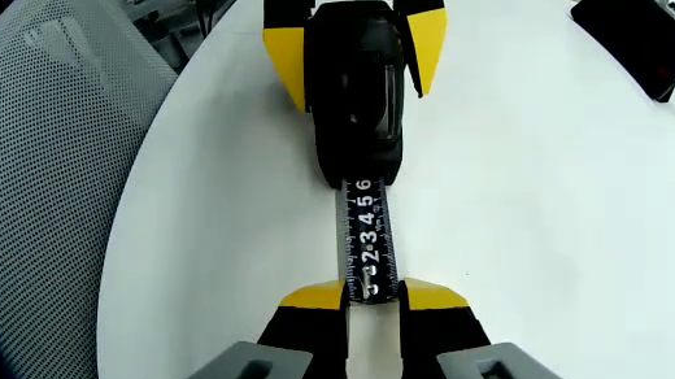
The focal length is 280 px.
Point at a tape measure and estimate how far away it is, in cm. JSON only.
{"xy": [371, 274], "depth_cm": 11.8}
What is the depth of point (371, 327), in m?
0.112
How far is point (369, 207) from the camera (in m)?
0.139
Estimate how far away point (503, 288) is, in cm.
11.9
